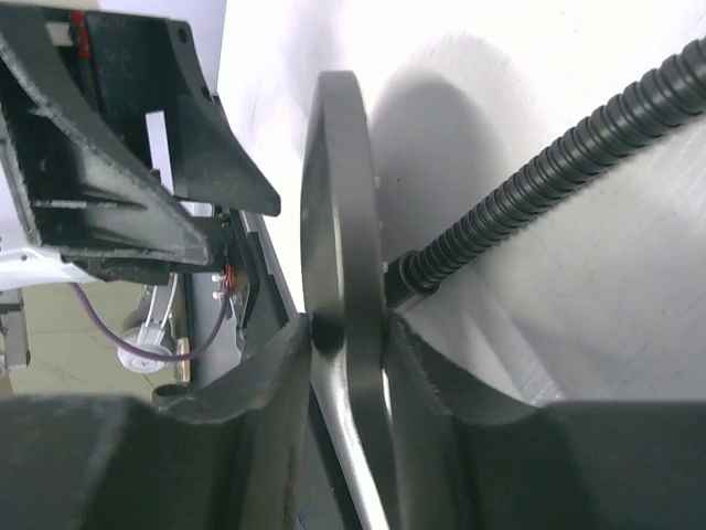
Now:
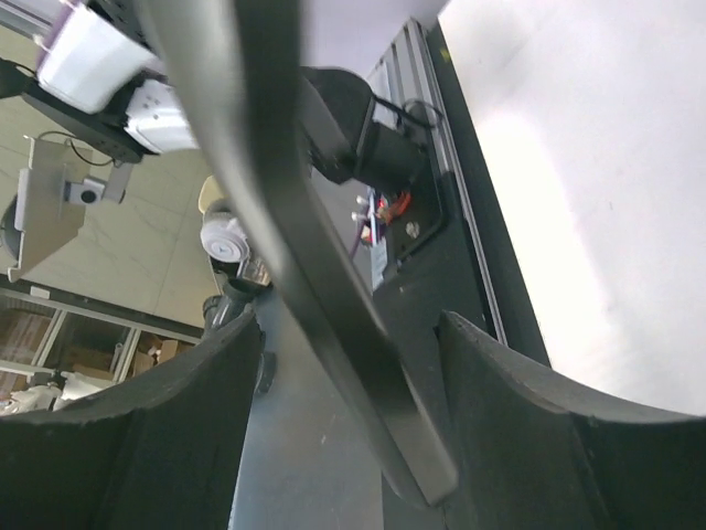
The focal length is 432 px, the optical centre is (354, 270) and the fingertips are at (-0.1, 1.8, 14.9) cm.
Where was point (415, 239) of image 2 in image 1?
[243, 306]
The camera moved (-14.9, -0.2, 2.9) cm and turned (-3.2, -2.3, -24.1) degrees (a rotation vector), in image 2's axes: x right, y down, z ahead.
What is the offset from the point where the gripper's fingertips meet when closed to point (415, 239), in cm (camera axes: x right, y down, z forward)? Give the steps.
Same point in image 1: (243, 306)
Lens distortion: small
Corrected for the turn = (243, 306) rotated by (3.2, 2.3, 24.1) degrees = (261, 238)
Disparity in x = 261 − 415 = -154 px
Pixels from centre = 261 − 354 = -93 px
Depth = (focal length × move right − pixels from centre × move ahead) / disparity = (432 × (-14.9) − (-93) × 2.9) / (-154) = (-6436.8 − (-269.7)) / (-154) = -6167.1 / (-154) = 40.0 cm
Right of the camera = (x − centre x) × depth / focal length = (415 − 354) × 40.0 / 432 = 5.6 cm
Down from the camera = (y − centre y) × depth / focal length = (239 − 270) × 40.0 / 432 = -2.9 cm
Offset = (right, down, depth) − fingertips = (5.6, -2.9, 40.0) − (-0.1, 1.8, 14.9) = (5.7, -4.7, 25.1) cm
Between the fingers? no
